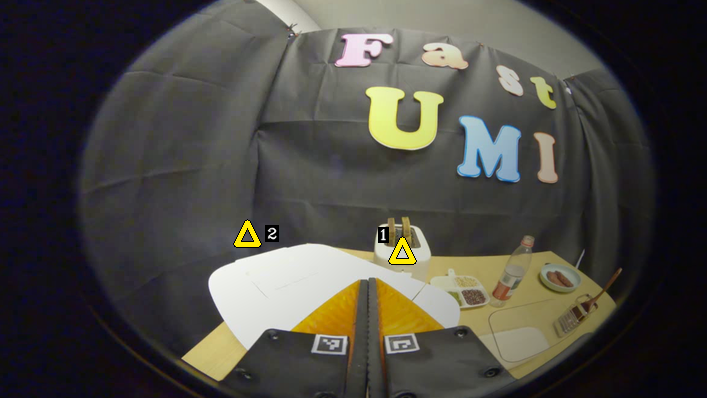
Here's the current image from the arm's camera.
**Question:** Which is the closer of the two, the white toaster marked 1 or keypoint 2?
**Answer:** the white toaster marked 1

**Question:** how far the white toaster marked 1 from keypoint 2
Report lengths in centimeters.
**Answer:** ~76.9 cm

